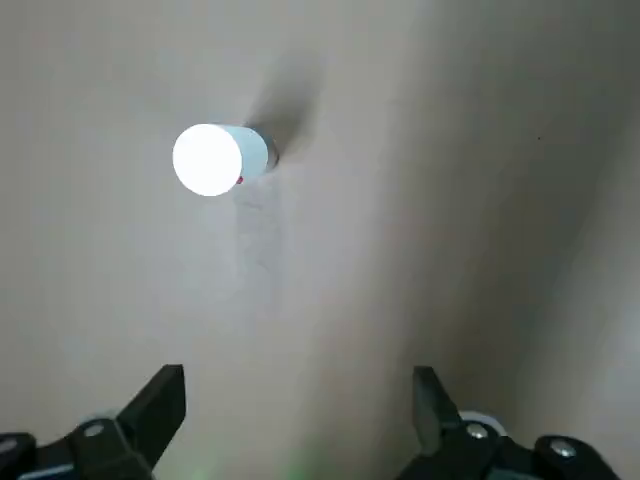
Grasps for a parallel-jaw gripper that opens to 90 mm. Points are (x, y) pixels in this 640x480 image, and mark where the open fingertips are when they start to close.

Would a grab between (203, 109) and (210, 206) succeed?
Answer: Yes

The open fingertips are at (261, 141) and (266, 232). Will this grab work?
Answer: No

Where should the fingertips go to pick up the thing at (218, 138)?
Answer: [[208, 113], [228, 201]]

